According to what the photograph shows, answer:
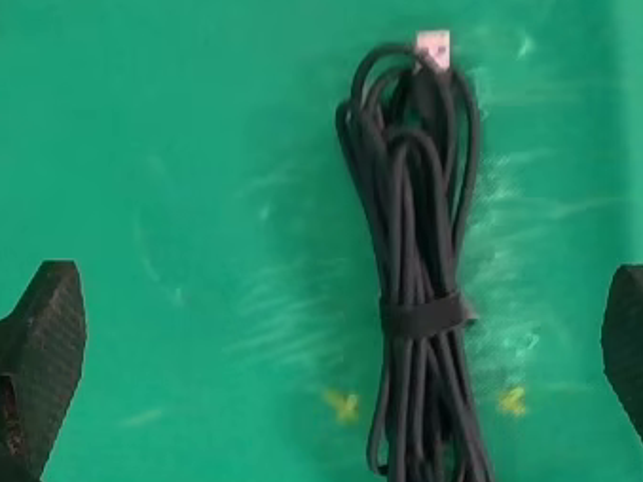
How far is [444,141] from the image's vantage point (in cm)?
28.5

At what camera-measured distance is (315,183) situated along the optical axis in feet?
1.001

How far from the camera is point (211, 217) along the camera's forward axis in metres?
0.315

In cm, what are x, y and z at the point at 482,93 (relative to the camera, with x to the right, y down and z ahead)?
(5.6, -5.1, 28.8)

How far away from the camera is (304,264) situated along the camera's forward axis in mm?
312

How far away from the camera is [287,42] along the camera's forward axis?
298mm

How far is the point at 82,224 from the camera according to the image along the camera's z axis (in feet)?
1.065

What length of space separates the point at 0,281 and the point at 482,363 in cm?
19.5

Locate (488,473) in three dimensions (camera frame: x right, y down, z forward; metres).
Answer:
(0.060, 0.084, 0.299)

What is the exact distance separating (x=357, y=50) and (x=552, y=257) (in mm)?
101

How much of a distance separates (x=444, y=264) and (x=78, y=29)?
0.534ft

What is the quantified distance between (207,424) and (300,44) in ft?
0.502

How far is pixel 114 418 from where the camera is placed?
1.107 ft

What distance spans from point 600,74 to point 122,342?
8.10 inches

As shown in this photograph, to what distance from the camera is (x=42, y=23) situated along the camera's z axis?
312mm

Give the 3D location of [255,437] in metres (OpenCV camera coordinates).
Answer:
(-0.027, 0.078, 0.328)

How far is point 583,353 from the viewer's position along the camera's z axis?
11.75 inches

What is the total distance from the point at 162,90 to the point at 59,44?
0.044 meters
